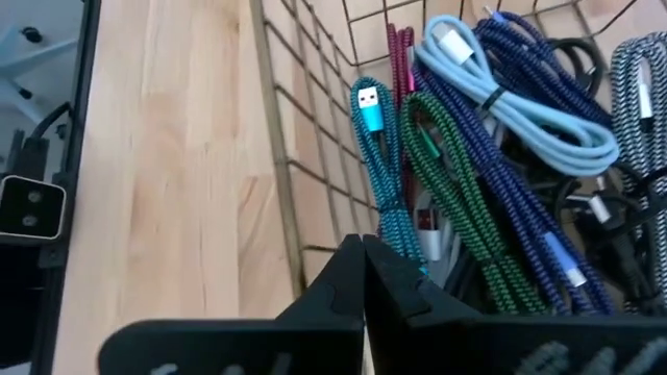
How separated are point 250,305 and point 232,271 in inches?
1.06

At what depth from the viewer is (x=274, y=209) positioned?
0.792 feet

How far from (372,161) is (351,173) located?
41mm

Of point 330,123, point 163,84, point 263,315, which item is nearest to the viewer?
point 263,315

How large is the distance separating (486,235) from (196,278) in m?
0.19

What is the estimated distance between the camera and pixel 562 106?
17.3 centimetres

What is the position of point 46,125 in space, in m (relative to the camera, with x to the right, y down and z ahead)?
(-0.241, -0.054, 0.285)

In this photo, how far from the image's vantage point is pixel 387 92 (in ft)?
0.67

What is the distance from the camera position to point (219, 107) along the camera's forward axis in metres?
0.27

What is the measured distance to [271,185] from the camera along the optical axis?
246 millimetres

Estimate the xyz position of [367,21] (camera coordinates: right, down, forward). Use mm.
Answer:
(28, -131, 263)

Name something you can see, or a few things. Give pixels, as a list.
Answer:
- USB-C Cables (469,177)

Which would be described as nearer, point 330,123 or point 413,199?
point 413,199

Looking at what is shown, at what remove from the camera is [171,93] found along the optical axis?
0.948 feet

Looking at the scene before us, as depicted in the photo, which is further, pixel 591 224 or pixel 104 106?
pixel 104 106

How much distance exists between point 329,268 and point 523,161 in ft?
0.46

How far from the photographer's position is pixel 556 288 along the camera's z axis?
0.15 metres

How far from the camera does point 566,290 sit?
0.15 meters
